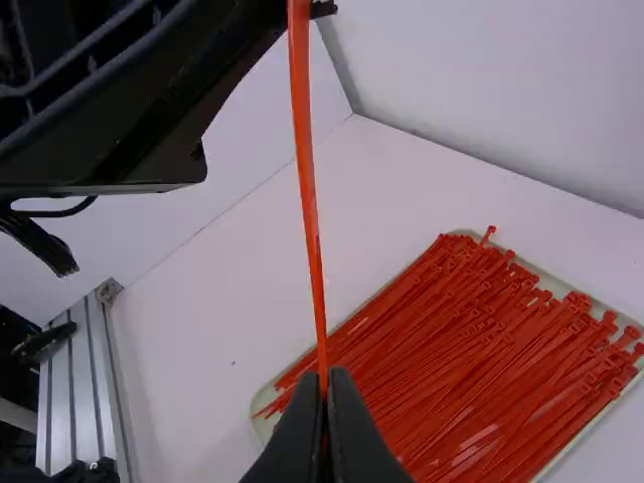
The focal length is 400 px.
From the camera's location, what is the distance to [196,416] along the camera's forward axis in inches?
20.47

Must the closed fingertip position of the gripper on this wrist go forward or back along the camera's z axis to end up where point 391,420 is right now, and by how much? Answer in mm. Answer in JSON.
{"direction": "forward", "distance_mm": 316}

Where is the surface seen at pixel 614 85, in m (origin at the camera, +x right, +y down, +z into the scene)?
(0.304, -0.168, 0.408)

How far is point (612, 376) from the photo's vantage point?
357mm

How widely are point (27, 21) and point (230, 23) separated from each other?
47 mm

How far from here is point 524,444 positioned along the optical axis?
35.0cm

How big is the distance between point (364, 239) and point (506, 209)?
0.206m

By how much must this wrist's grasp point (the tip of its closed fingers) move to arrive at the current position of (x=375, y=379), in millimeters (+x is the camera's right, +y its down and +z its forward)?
(59, 117, 353)

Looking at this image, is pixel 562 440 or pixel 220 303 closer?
pixel 562 440

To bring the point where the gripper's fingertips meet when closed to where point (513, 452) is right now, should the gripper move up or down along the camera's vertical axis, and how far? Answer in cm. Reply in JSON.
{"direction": "down", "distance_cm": 14.9}

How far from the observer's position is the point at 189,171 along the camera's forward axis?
12.1 centimetres

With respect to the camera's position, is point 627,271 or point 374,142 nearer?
point 627,271

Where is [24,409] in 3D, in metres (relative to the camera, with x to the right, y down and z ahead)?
(-0.822, 0.448, 1.075)

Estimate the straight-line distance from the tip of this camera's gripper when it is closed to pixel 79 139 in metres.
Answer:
0.076

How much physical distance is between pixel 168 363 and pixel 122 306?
0.734 feet

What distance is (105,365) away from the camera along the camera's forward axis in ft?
1.992

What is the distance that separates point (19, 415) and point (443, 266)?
119.2 cm

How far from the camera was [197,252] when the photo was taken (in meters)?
0.773

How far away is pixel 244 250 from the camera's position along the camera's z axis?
717 millimetres

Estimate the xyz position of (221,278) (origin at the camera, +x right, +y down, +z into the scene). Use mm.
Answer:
(-177, 56, 690)

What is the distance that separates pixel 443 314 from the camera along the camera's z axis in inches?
18.30

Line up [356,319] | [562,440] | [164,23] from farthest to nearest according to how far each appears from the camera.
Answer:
[356,319] > [562,440] > [164,23]

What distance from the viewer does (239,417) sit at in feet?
1.618

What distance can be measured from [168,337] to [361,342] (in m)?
0.340

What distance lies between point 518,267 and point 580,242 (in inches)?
3.10

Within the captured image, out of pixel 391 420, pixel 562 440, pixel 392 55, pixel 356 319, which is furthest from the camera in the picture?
pixel 392 55
